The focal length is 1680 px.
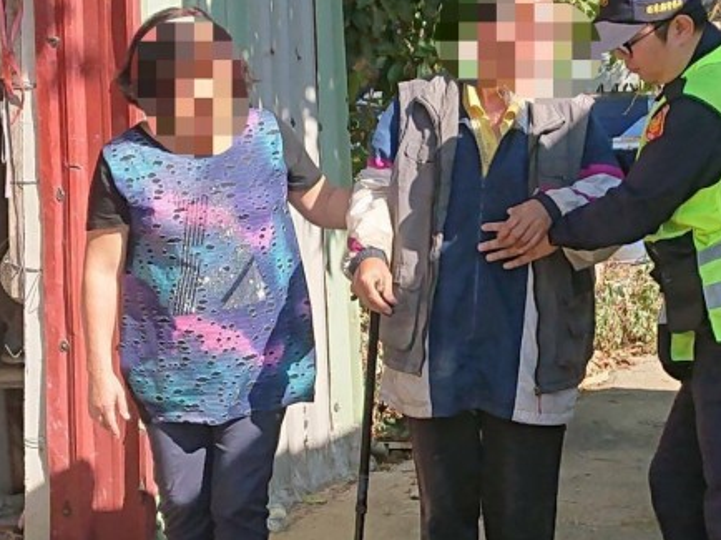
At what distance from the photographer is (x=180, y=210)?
437 cm

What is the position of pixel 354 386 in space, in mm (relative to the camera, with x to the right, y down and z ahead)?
(-24, 467, 6730)

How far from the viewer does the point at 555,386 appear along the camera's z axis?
13.6 ft

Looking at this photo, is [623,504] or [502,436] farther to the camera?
[623,504]

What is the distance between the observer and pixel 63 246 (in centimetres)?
545

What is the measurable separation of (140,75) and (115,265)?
50 cm

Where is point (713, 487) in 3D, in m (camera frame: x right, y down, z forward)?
(0.84, 0.52, 3.94)

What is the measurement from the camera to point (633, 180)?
385 cm

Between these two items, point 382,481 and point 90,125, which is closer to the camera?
point 90,125

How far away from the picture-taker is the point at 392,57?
22.6 feet

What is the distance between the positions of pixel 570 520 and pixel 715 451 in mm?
2157

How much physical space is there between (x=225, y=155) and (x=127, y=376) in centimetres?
64

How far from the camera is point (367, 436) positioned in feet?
14.4

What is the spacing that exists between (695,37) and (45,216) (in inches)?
93.3

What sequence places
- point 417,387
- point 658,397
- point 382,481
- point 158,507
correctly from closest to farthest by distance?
1. point 417,387
2. point 158,507
3. point 382,481
4. point 658,397

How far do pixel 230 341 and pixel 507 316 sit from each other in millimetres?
747

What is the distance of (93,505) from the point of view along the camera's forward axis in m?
5.47

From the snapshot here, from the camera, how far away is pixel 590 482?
258 inches

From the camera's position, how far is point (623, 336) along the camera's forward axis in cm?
944

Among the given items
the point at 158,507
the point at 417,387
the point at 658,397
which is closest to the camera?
the point at 417,387

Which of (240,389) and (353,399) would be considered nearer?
(240,389)

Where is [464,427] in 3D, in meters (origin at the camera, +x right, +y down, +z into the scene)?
(0.27, 0.40, 4.28)

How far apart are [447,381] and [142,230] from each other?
0.89m
